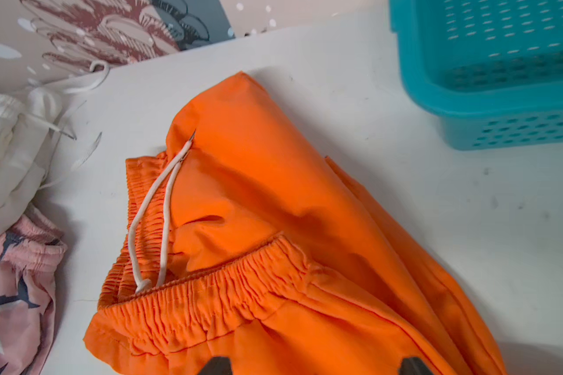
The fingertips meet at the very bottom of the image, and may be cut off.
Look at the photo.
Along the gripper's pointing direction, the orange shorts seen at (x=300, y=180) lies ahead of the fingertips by 15 cm.
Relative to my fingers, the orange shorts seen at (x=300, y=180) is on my left.
